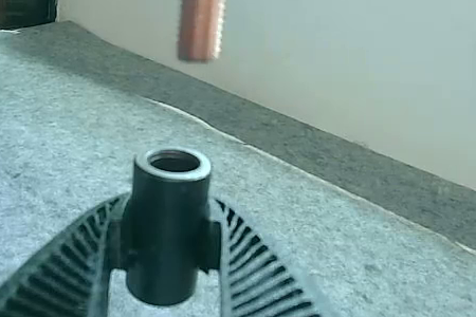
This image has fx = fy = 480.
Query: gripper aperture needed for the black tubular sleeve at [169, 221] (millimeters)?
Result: 21 millimeters
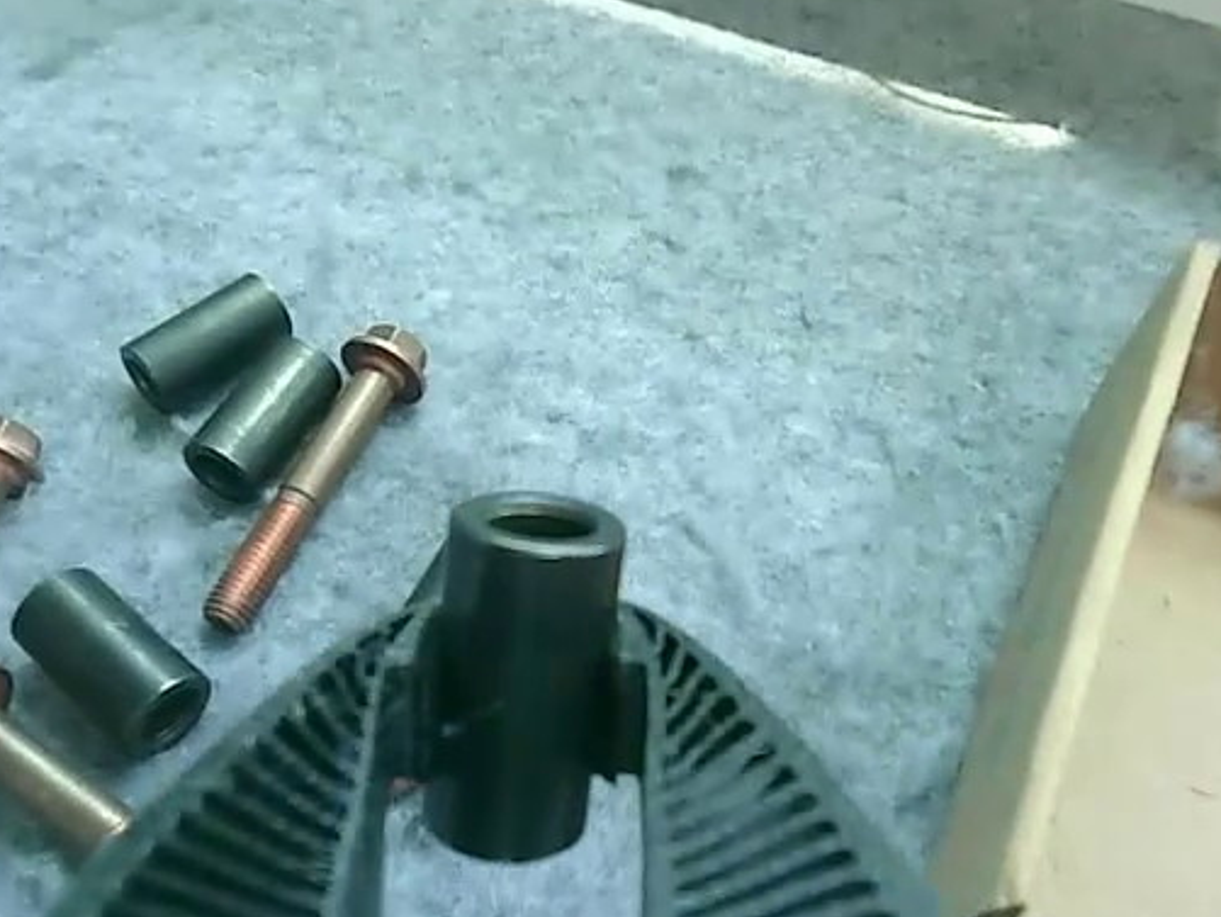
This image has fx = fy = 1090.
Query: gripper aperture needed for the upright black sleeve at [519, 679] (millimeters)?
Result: 21 millimeters
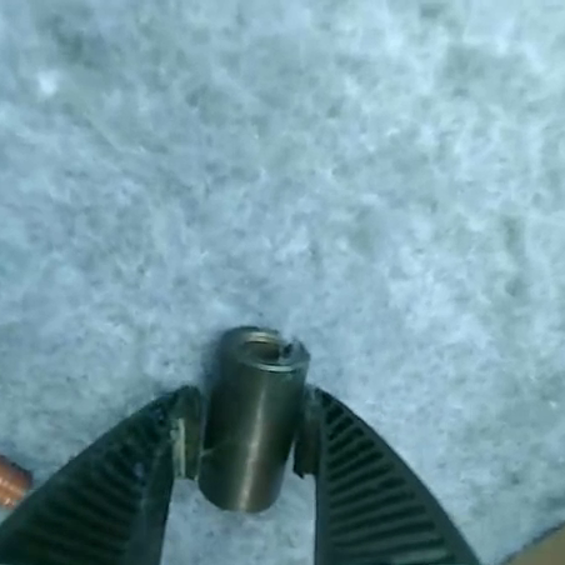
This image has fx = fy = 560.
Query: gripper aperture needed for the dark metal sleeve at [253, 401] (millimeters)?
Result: 19 millimeters
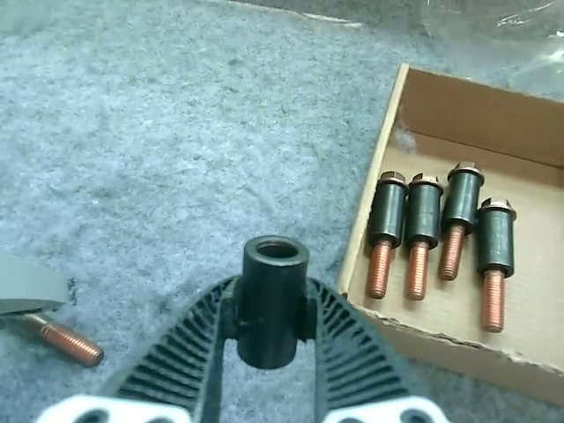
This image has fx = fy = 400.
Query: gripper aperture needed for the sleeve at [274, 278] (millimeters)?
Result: 21 millimeters
